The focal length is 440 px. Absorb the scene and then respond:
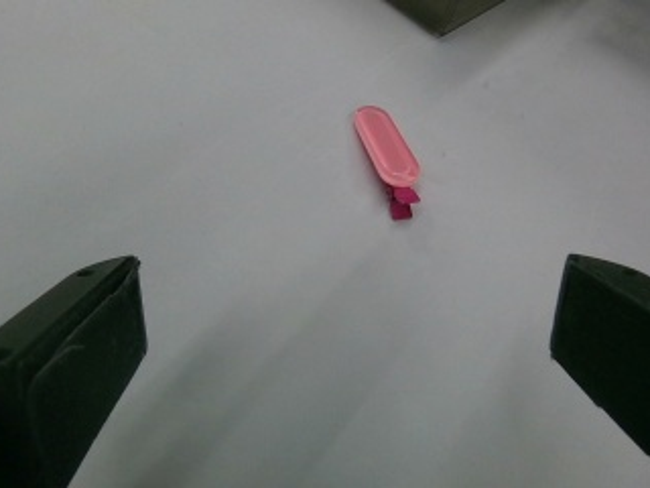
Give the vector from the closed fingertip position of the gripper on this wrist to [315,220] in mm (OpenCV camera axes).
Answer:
(-8, -15, 43)

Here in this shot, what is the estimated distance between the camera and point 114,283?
77mm

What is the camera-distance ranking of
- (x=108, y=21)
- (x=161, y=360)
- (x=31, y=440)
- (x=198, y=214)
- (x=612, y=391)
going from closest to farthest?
1. (x=31, y=440)
2. (x=612, y=391)
3. (x=161, y=360)
4. (x=198, y=214)
5. (x=108, y=21)

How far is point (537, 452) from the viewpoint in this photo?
0.132 meters

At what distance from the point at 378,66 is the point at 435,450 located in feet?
0.528

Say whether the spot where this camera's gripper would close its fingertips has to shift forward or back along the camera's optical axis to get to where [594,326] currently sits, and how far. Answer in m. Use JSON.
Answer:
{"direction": "back", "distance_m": 0.029}

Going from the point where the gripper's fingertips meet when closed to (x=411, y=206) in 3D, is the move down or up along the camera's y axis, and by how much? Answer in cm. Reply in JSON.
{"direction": "up", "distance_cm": 2.1}

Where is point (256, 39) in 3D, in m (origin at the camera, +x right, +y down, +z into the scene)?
(-0.031, -0.093, 0.197)

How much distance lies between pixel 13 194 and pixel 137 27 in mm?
94

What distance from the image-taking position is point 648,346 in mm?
73

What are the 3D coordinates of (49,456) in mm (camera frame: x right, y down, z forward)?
(-38, 29, 59)

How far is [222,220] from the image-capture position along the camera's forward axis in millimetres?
149

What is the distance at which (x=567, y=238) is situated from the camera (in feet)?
0.573

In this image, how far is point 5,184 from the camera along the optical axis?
0.455 ft

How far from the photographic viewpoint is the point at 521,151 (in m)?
0.194

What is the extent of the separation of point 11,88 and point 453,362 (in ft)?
0.609

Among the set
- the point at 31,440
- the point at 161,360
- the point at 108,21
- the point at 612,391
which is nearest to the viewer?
the point at 31,440

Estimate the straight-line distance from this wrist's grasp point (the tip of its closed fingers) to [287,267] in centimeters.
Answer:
3.7

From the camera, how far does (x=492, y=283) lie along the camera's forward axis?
0.517ft

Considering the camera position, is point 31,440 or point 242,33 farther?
point 242,33

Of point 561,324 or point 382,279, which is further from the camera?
point 382,279

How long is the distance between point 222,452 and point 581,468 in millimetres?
105

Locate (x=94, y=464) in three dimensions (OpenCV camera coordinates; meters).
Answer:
(-0.058, 0.056, 0.108)

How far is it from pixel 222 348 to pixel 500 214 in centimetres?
11.7

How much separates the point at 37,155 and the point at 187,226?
0.194 ft

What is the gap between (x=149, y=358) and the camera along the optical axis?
0.401 ft

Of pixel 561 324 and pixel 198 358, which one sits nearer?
pixel 561 324
